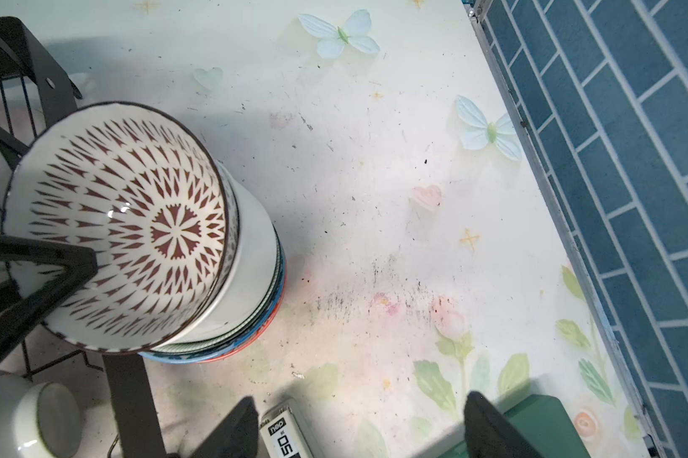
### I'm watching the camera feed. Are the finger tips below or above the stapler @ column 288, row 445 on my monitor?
Above

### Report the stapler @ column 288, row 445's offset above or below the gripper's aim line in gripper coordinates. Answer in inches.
Down 5.1 inches

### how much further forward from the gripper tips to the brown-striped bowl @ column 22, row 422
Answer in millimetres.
About 41 millimetres

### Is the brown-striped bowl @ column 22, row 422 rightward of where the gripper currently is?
No

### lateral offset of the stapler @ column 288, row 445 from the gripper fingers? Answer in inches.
Left 2.0 inches

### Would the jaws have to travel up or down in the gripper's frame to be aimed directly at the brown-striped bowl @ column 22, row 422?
Down

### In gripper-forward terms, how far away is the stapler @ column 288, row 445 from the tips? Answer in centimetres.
About 6.4 centimetres

